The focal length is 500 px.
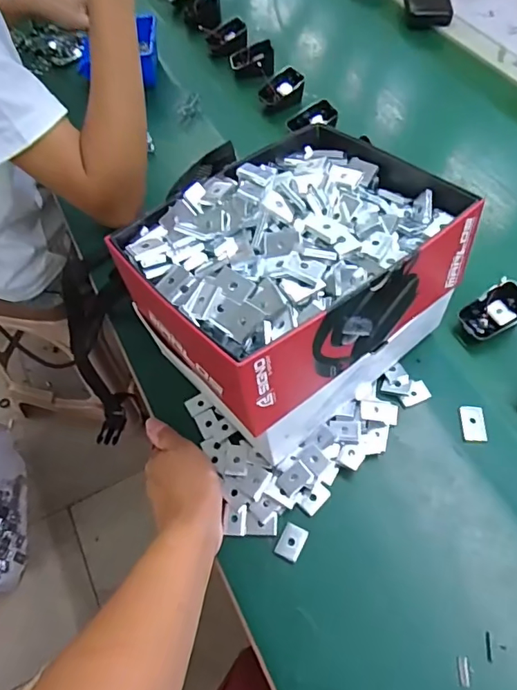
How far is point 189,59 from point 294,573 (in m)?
0.823

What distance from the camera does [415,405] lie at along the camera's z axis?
1.607ft

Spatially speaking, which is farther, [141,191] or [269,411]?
[141,191]

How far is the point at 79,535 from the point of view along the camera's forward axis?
1.102m

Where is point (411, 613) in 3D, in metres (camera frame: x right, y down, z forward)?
(0.126, 0.221, 0.409)

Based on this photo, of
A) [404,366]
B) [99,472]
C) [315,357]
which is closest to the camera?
[315,357]

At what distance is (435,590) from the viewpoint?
0.412 m

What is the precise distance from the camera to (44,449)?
1230 millimetres

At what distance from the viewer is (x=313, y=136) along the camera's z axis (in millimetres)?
474

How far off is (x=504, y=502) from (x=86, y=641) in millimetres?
348

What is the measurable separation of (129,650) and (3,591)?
3.117 feet

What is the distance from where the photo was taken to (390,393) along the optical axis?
1.624 ft

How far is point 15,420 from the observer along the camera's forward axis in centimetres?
128.5

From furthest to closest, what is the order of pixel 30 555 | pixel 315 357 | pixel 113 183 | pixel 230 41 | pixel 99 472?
pixel 99 472
pixel 30 555
pixel 230 41
pixel 113 183
pixel 315 357

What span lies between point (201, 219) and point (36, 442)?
100.9cm

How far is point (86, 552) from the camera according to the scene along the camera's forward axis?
110.1 centimetres

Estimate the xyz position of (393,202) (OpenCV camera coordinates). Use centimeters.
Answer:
(11.6, -12.2, 42.7)

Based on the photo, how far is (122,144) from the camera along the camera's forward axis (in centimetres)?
55.4

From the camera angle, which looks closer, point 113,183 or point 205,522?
point 205,522

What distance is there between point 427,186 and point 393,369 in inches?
7.05

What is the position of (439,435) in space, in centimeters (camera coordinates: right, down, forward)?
(17.3, 8.6, 47.6)

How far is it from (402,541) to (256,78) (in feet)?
2.367

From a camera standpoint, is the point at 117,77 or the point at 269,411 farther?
the point at 117,77
